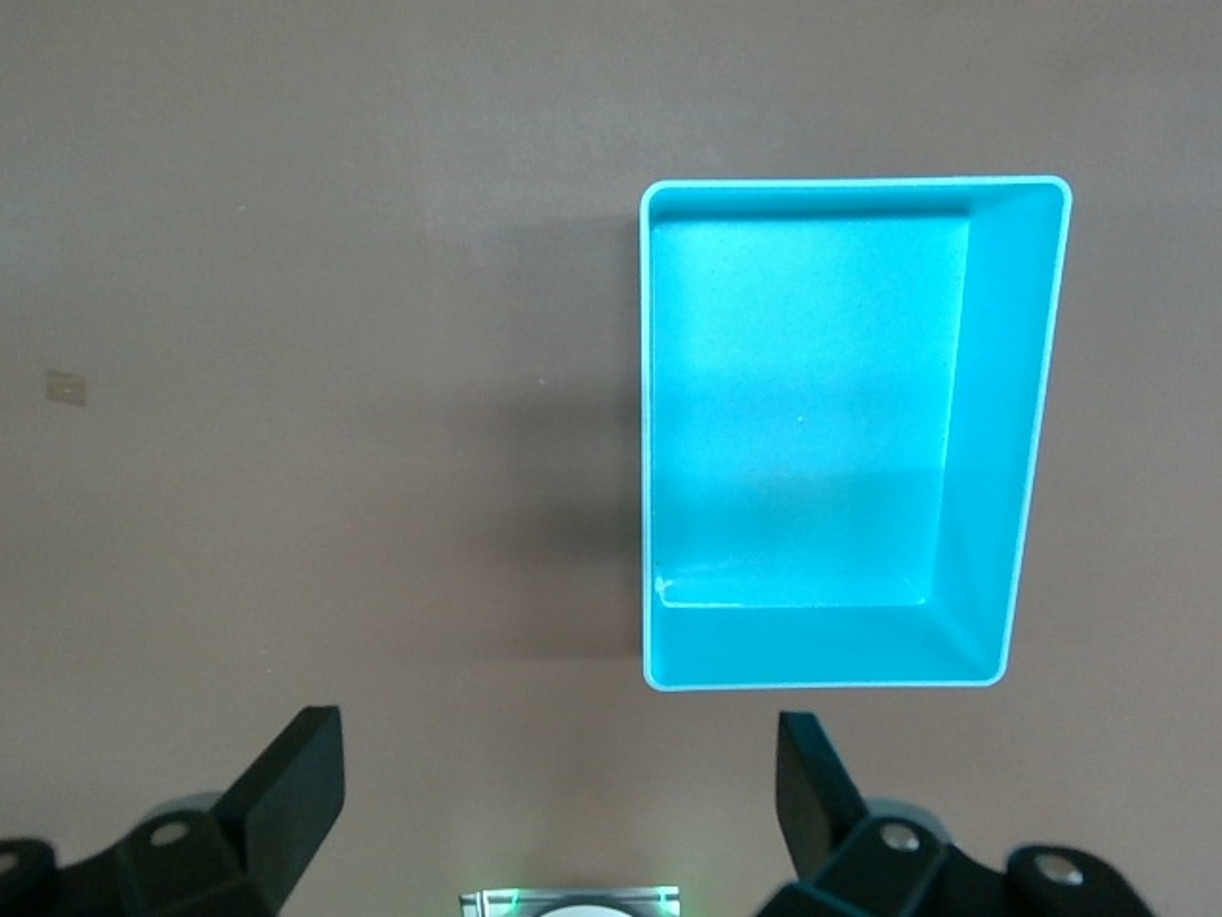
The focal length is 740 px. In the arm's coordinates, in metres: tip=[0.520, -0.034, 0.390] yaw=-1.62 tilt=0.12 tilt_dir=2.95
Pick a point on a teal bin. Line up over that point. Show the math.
Teal bin: pixel (846, 335)
Where the gripper would land: (604, 418)
Error right in the picture ≈ 0.174 m
Error up in the picture ≈ 0.059 m
Picture right, in the arm's axes = (cos(yaw), sin(yaw)) = (cos(-1.62), sin(-1.62)) = (-0.049, -0.999)
Picture up, in the arm's axes = (-sin(yaw), cos(yaw)) = (0.999, -0.049)
Move = error right × picture right + error up × picture up = 0.174 × (-0.049, -0.999) + 0.059 × (0.999, -0.049) = (0.050, -0.177) m
Goal = tip + move = (0.520, -0.034) + (0.050, -0.177) = (0.570, -0.211) m
Length of the move = √(0.050² + (-0.177)²) = 0.184 m
Already lined up (within 0.02 m)? 0.184 ≥ 0.02, so no
